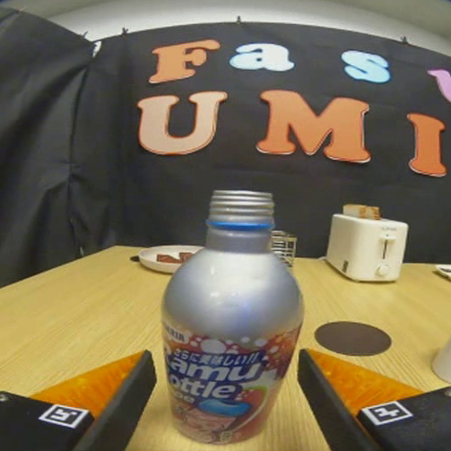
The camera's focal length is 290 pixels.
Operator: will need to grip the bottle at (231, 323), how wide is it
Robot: 6.4 centimeters.
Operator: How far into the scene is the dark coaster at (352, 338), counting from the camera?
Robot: 30.9 centimeters.
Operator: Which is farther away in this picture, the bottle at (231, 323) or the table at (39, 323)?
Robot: The table.
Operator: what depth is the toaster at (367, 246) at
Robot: 52.9 centimeters.
